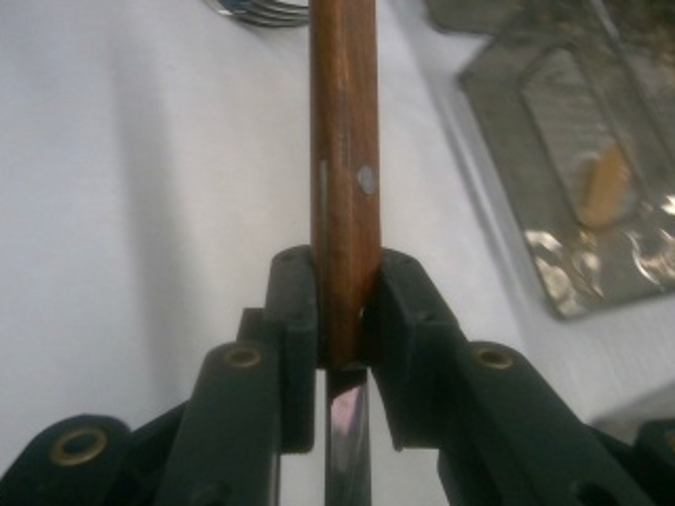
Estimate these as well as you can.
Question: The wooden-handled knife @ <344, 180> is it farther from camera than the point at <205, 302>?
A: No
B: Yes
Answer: A

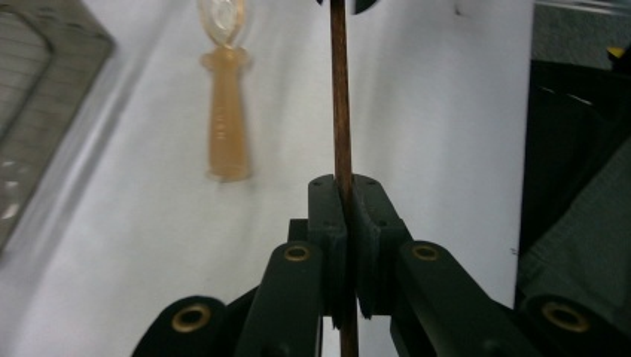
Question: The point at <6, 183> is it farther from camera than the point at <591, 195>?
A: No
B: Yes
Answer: A

